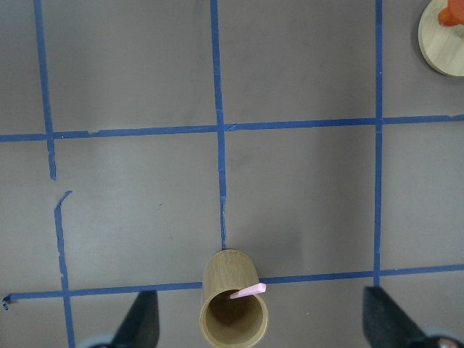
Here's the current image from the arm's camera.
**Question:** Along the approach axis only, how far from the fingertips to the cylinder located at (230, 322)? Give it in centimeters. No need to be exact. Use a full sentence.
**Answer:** Projected onto the approach axis, the distance from the fingertips to the cylinder located at (230, 322) comes to 27 cm.

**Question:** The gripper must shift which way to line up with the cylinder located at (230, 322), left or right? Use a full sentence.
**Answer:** To bring the tool in line with the cylinder located at (230, 322), nudge it left.

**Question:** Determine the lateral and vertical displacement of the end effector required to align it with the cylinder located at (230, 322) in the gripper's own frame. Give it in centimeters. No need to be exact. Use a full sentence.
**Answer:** Aligning the claw with the cylinder located at (230, 322) in gripper coordinates takes 2 cm to the left and 16 cm down.

